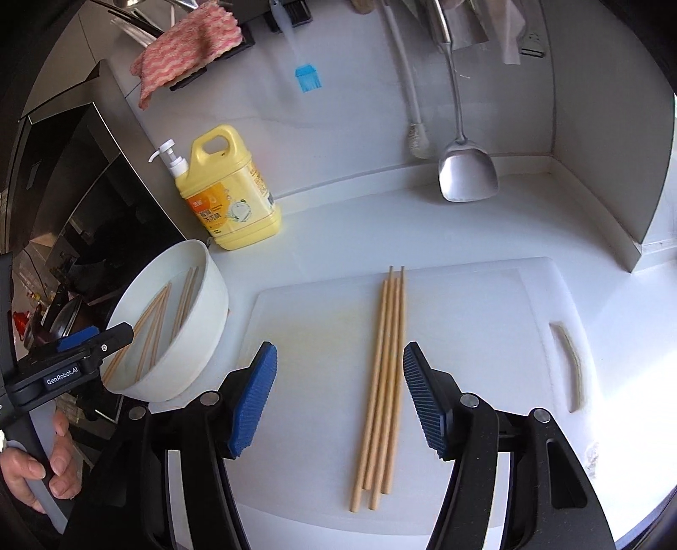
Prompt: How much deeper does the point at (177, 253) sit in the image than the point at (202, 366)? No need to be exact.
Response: 12 cm farther.

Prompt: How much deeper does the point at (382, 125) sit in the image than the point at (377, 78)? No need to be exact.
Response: 6 cm farther.

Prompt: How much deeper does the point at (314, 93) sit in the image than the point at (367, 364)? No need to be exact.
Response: 8 cm farther.

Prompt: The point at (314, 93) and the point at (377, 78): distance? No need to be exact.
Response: Around 10 cm, point to point.

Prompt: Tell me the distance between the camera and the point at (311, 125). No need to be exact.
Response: Somewhere near 36 cm.

